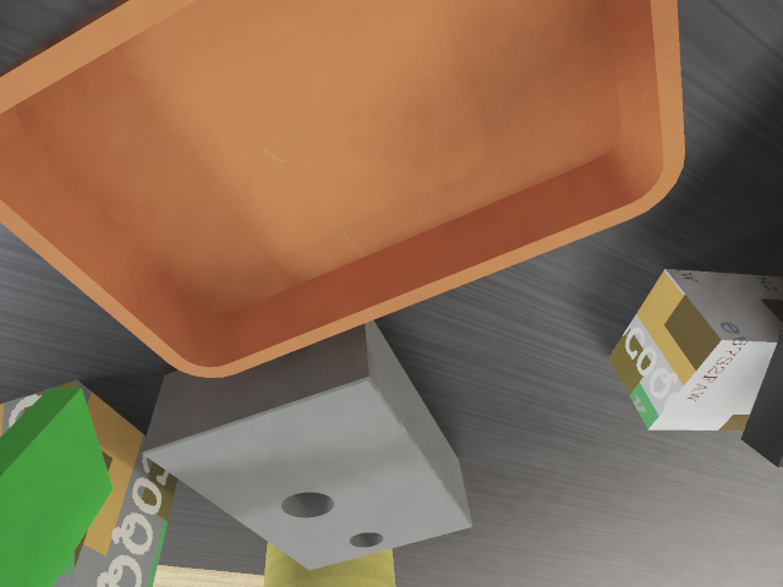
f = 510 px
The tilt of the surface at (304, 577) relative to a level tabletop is 90 degrees.
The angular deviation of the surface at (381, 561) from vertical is 0 degrees.
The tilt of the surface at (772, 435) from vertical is 0 degrees.
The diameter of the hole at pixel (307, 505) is 14 millimetres.
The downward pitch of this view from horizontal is 48 degrees.
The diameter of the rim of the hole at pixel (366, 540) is 10 millimetres.
